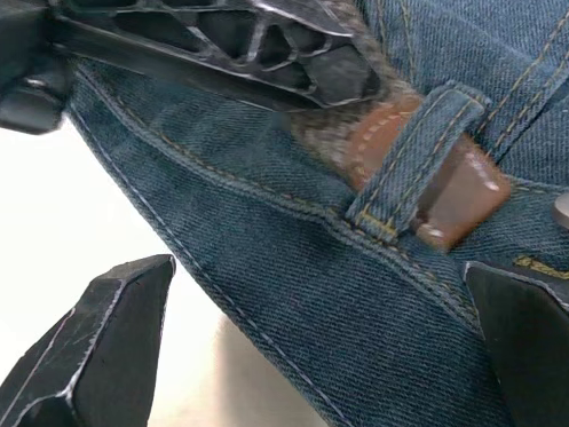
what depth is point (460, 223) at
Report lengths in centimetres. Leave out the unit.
10.7

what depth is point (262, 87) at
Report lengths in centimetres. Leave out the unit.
9.9

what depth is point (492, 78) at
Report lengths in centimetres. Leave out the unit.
12.1

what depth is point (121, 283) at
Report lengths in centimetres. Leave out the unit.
7.7

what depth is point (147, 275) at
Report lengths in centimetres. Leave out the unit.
8.5

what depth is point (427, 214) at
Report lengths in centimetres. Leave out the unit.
10.9

